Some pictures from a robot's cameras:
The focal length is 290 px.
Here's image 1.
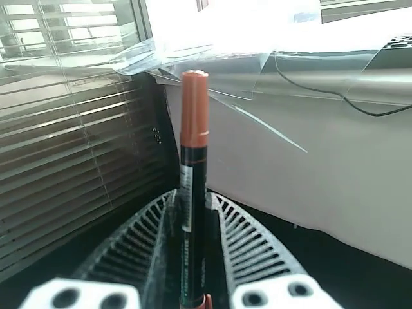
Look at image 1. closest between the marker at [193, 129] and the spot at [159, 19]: marker at [193, 129]
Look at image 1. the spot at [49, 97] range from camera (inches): 23.1
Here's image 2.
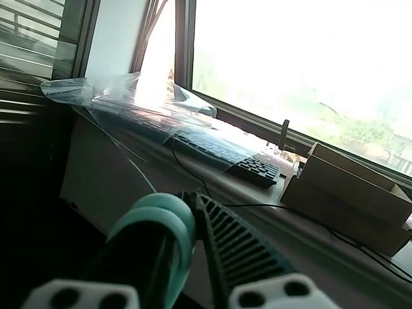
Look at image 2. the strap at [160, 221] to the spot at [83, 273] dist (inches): 1.4
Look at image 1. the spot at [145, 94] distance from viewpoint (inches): 28.7
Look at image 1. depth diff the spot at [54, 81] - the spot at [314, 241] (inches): 3.2
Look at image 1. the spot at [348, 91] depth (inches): 15.3
